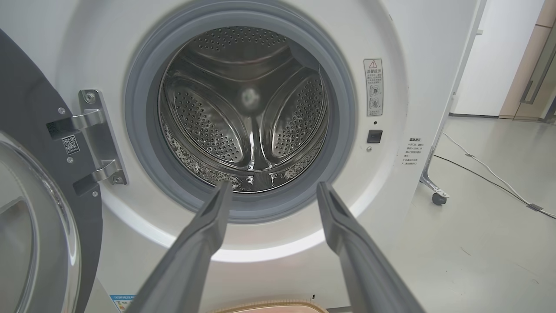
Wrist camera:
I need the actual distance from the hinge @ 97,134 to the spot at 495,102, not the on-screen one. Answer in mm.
Somewhere around 3413 mm.
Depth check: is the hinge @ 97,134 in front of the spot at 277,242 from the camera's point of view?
Yes
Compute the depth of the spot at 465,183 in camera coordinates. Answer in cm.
Roughly 109.7 cm.
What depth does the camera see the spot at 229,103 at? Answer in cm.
About 57.1 cm.
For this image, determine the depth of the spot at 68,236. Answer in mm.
Its depth is about 159 mm.
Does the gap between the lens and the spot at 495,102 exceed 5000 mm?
No
